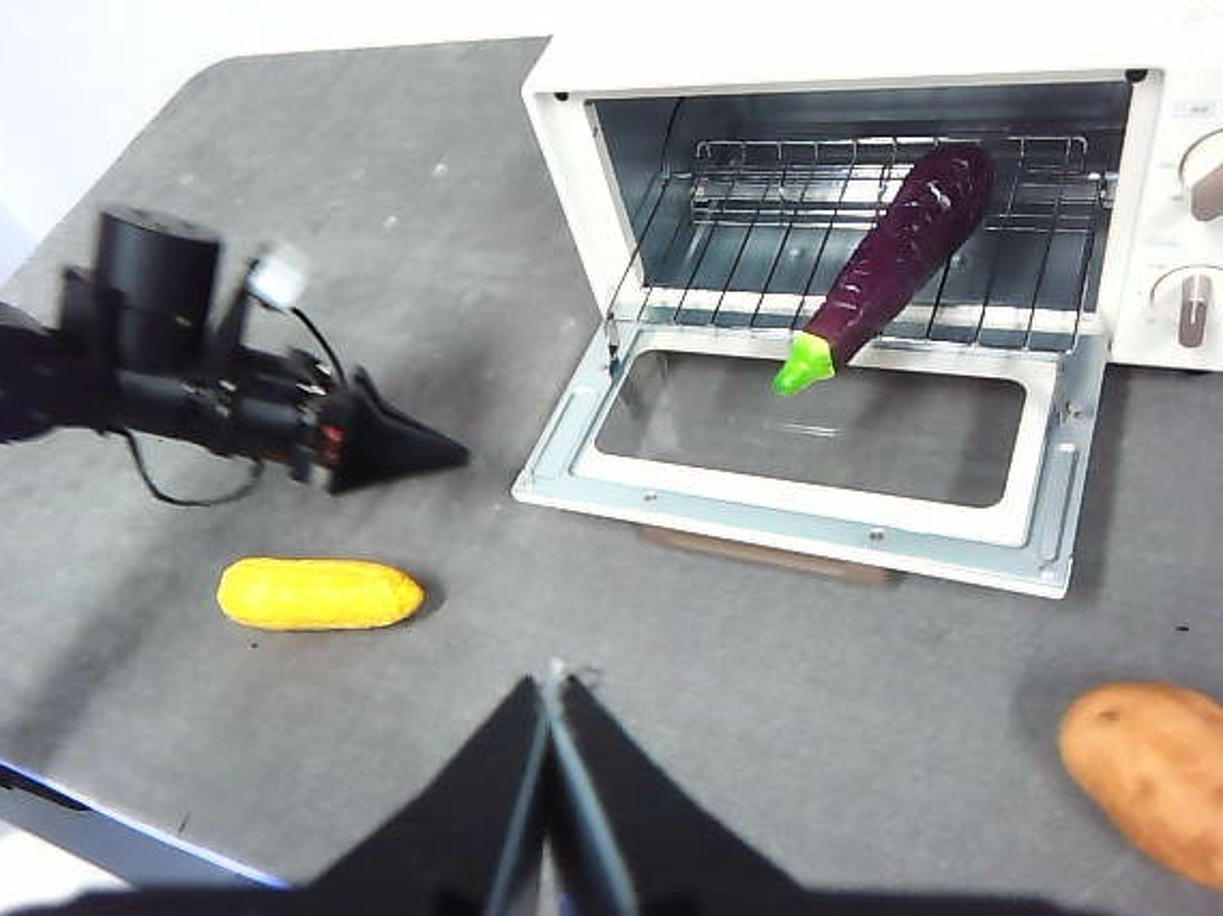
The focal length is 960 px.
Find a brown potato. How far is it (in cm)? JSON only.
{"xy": [1153, 775], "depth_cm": 37.1}
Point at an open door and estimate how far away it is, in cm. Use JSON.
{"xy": [816, 451], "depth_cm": 56.7}
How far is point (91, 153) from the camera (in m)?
1.369
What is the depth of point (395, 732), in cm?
54.2
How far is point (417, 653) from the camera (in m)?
0.568
